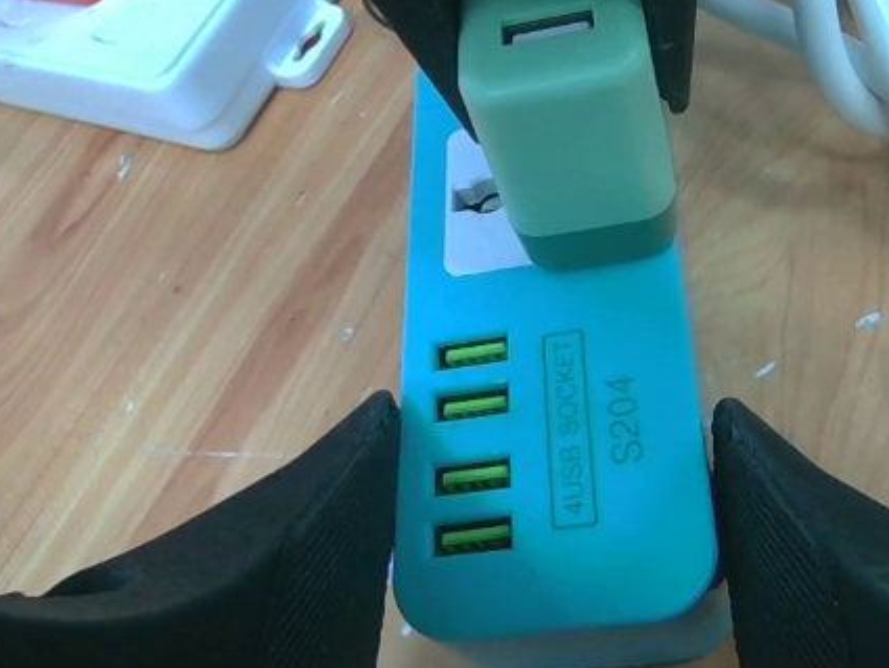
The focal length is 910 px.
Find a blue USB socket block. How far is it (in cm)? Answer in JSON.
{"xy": [559, 579], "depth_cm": 12.5}
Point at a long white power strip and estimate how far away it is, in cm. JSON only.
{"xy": [160, 65], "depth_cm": 22.2}
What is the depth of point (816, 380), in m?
0.166
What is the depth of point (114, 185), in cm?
25.3
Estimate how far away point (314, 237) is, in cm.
22.0
